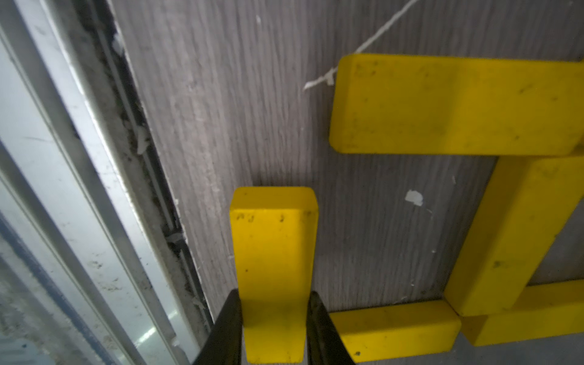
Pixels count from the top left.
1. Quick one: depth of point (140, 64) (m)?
0.071 m.
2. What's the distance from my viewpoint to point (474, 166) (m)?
Maybe 0.093 m.
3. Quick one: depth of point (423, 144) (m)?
0.073 m, roughly.
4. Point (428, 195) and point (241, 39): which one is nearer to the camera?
Going with point (241, 39).
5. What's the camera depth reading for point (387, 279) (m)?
It's roughly 0.120 m from the lens.
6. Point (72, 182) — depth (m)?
0.086 m.
